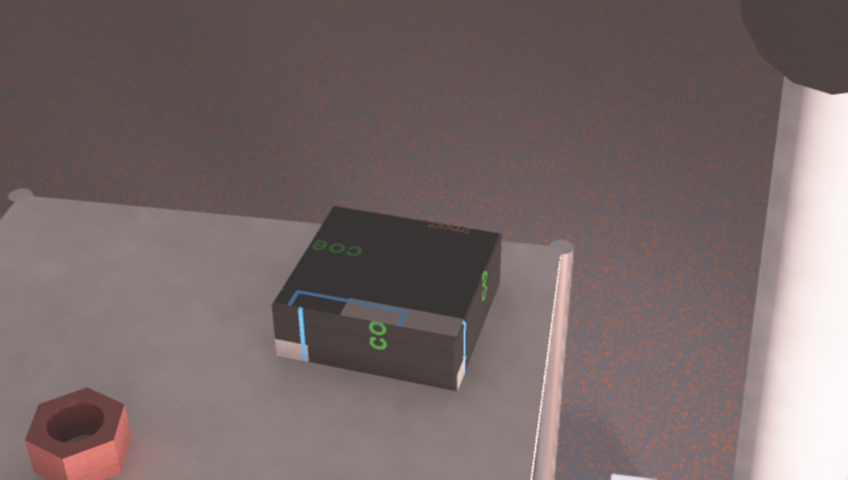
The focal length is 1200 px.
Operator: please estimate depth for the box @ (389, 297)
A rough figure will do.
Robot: 0.48 meters
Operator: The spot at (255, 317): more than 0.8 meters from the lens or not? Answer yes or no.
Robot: no
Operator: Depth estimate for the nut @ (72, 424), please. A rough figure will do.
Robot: 0.45 meters
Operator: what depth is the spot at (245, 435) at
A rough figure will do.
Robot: 0.46 meters
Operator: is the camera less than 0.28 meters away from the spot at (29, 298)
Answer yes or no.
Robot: no
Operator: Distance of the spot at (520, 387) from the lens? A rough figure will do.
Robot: 0.48 meters
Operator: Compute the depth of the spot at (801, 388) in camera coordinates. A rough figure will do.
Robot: 0.63 meters
